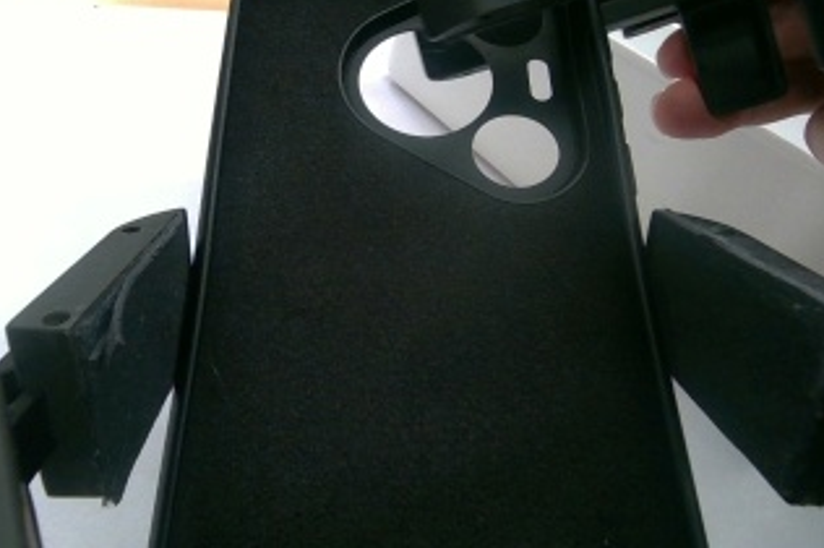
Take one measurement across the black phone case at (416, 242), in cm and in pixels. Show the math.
Real size ≈ 7.1 cm
Edges: (199, 242), (640, 242)
Apparent size = 640 − 199 = 441 px
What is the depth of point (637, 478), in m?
0.077
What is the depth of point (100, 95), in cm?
28.0
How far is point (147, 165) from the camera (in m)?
0.249
